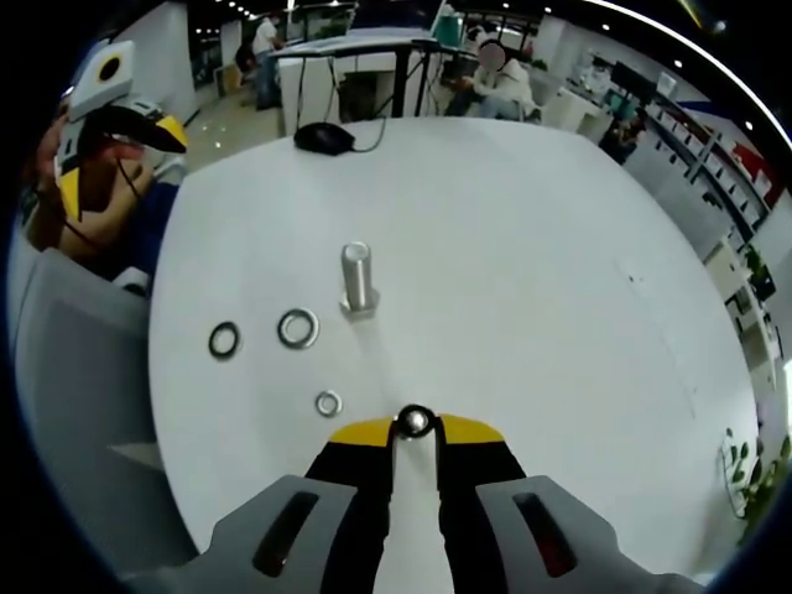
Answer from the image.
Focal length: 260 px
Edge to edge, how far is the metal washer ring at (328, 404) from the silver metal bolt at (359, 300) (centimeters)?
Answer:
6.2
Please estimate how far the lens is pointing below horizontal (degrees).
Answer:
59
